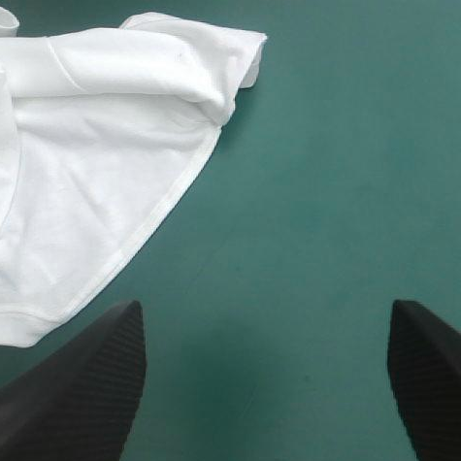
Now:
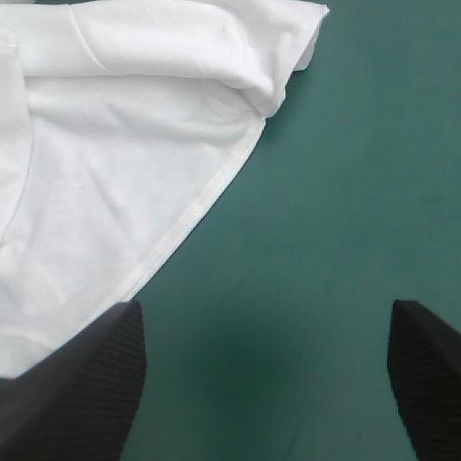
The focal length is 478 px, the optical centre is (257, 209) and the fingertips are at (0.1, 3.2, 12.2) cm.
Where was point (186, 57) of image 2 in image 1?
[150, 78]
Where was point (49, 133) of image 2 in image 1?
[34, 144]
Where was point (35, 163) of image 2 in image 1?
[23, 170]
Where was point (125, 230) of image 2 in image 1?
[105, 223]
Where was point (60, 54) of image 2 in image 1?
[42, 78]
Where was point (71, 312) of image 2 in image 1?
[62, 291]
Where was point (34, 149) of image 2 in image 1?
[22, 158]
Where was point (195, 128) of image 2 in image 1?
[161, 136]
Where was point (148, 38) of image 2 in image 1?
[117, 63]
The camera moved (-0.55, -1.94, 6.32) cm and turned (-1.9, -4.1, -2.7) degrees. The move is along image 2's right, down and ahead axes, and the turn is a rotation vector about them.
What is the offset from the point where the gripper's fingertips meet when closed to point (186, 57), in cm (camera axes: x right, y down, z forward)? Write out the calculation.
In image 1: (150, 78)
Lens distortion: small
Corrected for the turn = (150, 78) rotated by (1.9, 4.1, 2.7) degrees = (191, 59)
Disparity in x = 191 - 186 = 5 px, too small to triangulate
Estimated depth: about 27.9 cm
Right of the camera = (x - centre x) * depth / focal length = (186 - 257) * 27.9 / 478 = -4.1 cm
Down from the camera = (y - centre y) * depth / focal length = (57 - 209) * 27.9 / 478 = -8.9 cm
Offset = (right, down, depth) - fingertips = (-4.1, -8.9, 27.9) - (0.1, 3.2, 12.2) = (-4.2, -12.1, 15.7) cm
Would closing now pinch that exact spot? no
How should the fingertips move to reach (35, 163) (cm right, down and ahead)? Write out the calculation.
In image 1: (23, 170)
Lens distortion: small
Corrected for the turn = (23, 170) rotated by (1.9, 4.1, 2.7) degrees = (66, 146)
Disparity in x = 66 - 35 = 31 px
Pixels from centre = 66 - 257 = -191 px
Depth = (focal length * move right - pixels from centre * move ahead) / disparity = (478 * (-0.55) - (-191) * 6.32) / 31 = (-262.9 - (-1207.12)) / 31 = 944.22 / 31 = 30.5 cm
Right of the camera = (x - centre x) * depth / focal length = (35 - 257) * 30.5 / 478 = -14.2 cm
Down from the camera = (y - centre y) * depth / focal length = (163 - 209) * 30.5 / 478 = -2.9 cm
Offset = (right, down, depth) - fingertips = (-14.2, -2.9, 30.5) - (0.1, 3.2, 12.2) = (-14.3, -6.1, 18.3) cm
Would closing now pinch that exact spot? no
